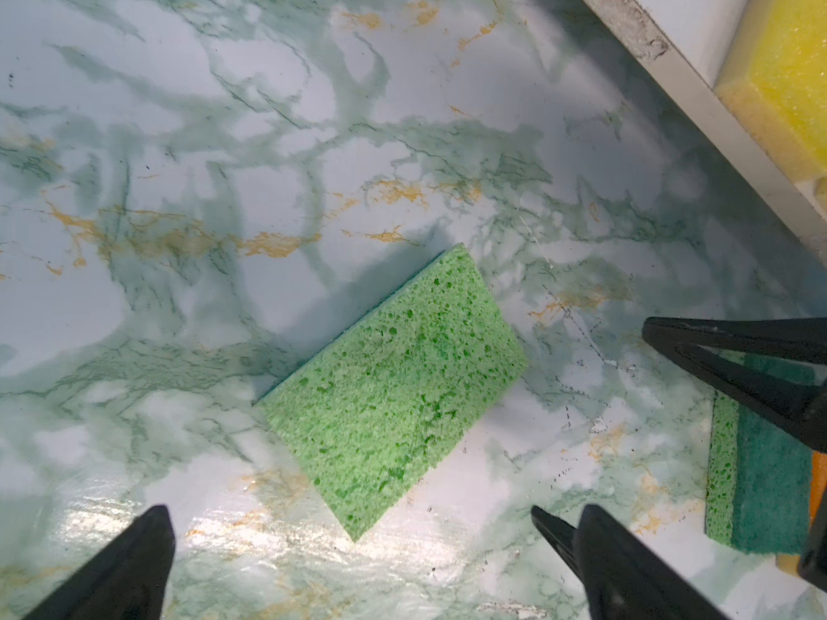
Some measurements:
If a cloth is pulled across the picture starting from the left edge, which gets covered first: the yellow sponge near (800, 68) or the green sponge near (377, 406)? the green sponge
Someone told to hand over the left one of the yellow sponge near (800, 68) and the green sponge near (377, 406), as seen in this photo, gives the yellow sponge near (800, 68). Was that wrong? yes
